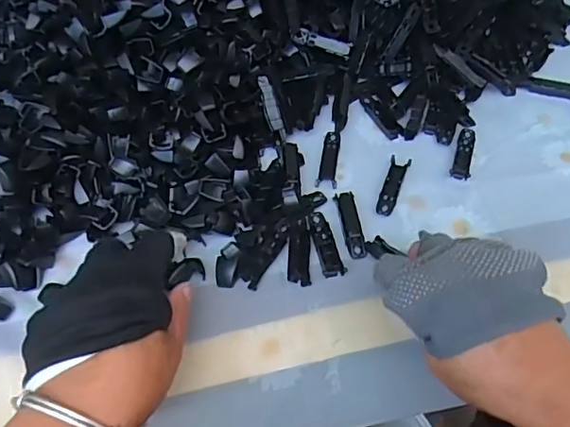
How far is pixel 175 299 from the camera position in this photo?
356 millimetres

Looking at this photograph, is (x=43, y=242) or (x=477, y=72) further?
(x=477, y=72)

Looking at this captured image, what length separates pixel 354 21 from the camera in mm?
546

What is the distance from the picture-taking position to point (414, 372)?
1.194 feet

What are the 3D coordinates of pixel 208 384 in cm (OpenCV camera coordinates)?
(-5.1, 11.6, 36.2)

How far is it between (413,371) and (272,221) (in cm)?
15.9

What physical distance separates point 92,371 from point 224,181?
7.91 inches

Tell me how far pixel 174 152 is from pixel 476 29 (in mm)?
344

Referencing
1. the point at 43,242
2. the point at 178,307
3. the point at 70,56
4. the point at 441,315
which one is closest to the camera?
the point at 441,315

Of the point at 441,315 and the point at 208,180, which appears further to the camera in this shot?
the point at 208,180

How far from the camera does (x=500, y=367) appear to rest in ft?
0.912

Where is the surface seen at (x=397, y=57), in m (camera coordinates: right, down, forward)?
(0.115, -0.160, 0.536)

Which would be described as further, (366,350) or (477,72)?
(477,72)

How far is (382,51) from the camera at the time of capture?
53.6cm

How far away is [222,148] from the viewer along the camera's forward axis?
466 mm

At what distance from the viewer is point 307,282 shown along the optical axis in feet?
1.340

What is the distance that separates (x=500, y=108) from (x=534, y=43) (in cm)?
10.1

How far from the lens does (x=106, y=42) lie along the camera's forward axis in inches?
18.42

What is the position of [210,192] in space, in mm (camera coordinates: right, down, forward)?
(-61, -17, 442)

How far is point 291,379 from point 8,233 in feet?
0.833

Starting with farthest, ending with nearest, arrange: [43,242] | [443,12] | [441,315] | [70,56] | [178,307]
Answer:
[443,12], [70,56], [43,242], [178,307], [441,315]

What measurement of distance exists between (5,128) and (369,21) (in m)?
0.355

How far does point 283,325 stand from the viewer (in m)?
0.391
